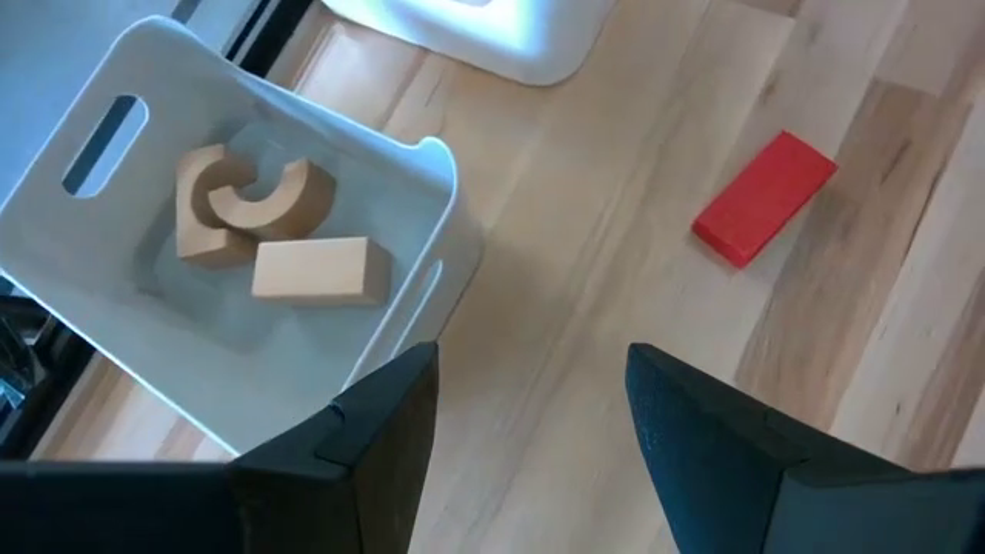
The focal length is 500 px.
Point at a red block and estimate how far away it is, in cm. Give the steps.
Location: (791, 170)
Edges: (715, 248), (810, 148)
Size in the image = √((810 − 715)² + (248 − 148)²) = 138 px
Actual size ≈ 6.3 cm
Depth = focal length × actual size / size in the image = 500 × 6.3 / 138 = 22.8 cm
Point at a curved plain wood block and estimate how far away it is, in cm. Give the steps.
Location: (285, 216)
Edges: (226, 224), (334, 187)
Size in the image = √((334 − 226)² + (224 − 187)²) = 114 px
Actual size ≈ 5.9 cm
Depth = focal length × actual size / size in the image = 500 × 5.9 / 114 = 25.9 cm
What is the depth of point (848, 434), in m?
0.21
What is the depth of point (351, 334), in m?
0.27
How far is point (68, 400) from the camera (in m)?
0.29
